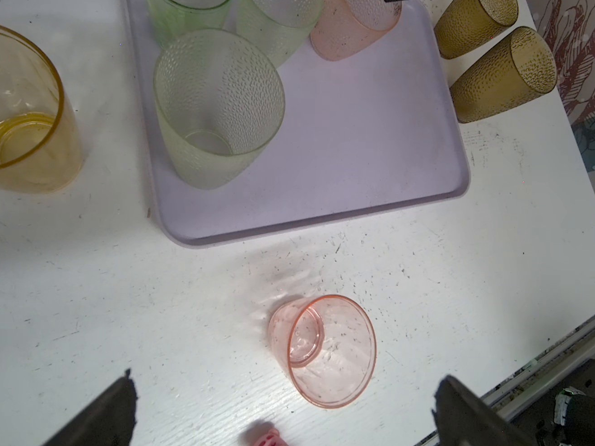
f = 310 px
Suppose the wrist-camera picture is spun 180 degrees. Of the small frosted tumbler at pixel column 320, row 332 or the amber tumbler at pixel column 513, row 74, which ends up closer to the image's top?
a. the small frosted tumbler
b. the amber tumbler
a
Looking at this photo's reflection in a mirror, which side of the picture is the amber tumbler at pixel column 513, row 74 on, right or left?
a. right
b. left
b
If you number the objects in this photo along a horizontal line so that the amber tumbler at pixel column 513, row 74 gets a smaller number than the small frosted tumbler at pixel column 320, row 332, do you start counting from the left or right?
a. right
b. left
a
